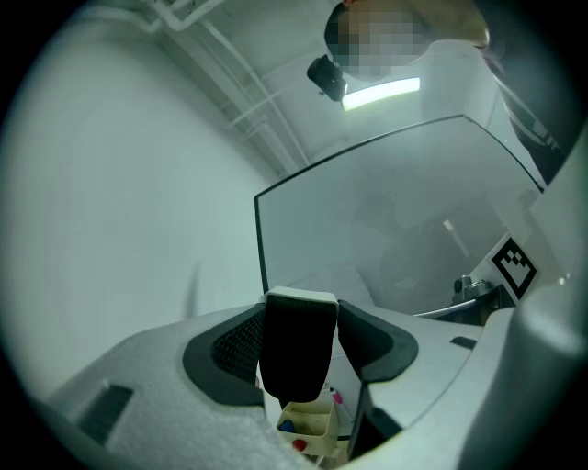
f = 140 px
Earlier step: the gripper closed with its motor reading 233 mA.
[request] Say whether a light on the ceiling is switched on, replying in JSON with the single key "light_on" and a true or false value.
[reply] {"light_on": true}
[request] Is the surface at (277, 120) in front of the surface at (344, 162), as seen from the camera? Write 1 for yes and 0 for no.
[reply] 0
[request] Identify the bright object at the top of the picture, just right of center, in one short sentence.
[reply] It is a lit ceiling light.
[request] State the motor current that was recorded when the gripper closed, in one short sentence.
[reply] The motor current was 233 mA when the gripper closed.
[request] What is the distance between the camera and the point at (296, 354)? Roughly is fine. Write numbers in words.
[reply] Three inches.
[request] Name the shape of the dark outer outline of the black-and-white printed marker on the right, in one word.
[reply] Square
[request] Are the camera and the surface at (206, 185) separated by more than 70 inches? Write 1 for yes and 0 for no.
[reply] 0
